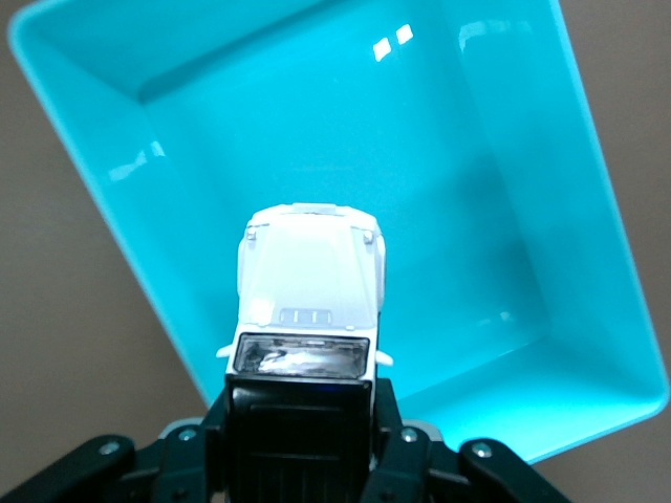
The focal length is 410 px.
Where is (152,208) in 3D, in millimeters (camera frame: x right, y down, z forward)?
(-112, -27, 243)

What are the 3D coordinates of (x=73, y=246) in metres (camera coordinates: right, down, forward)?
(-0.196, -0.005, 0.299)

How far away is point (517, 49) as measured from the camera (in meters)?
0.235

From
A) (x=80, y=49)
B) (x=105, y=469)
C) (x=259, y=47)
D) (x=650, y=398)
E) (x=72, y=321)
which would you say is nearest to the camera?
(x=105, y=469)

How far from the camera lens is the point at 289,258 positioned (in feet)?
0.434

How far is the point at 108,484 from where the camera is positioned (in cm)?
10.0

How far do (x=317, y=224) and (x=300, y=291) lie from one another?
0.074 feet

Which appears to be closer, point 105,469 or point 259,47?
point 105,469

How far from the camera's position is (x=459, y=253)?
0.315 meters

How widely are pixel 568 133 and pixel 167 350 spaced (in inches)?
12.31

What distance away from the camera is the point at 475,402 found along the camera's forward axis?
0.300 metres

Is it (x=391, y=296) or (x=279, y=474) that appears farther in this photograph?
(x=391, y=296)

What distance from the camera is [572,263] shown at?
267mm

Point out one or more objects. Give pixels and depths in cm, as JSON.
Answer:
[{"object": "toy", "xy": [309, 299], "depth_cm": 13.1}]

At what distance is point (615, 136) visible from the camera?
30.4 centimetres

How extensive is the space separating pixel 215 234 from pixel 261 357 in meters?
0.196

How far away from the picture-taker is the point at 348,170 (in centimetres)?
29.9

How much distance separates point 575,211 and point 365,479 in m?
0.206
